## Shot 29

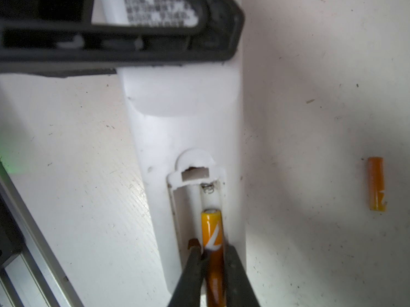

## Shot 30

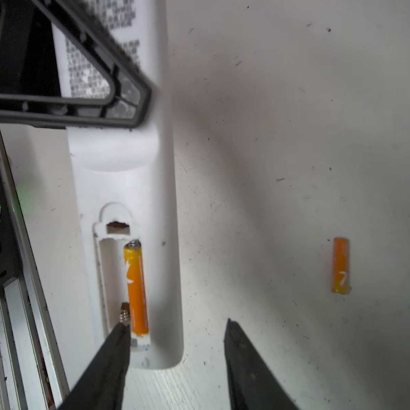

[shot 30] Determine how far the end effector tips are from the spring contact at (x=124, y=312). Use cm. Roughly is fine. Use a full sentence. The distance from the fingertips to the spring contact at (x=124, y=312) is 3 cm.
